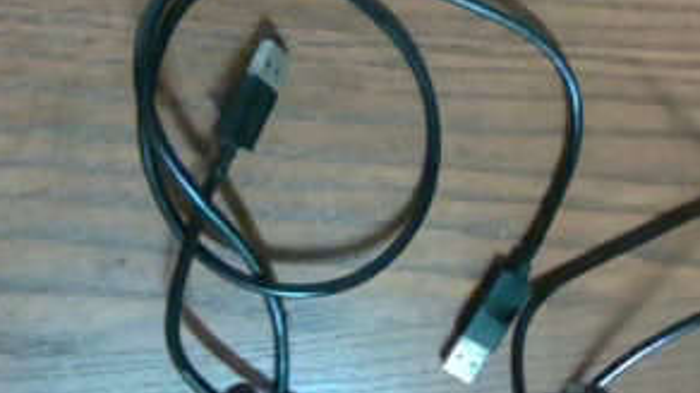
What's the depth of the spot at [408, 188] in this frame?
26.3 centimeters
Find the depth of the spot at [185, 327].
25.8 centimeters
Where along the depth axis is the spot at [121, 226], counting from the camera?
25.0 centimeters
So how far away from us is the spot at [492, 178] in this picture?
26.7 centimeters
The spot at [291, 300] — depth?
26.2 centimeters
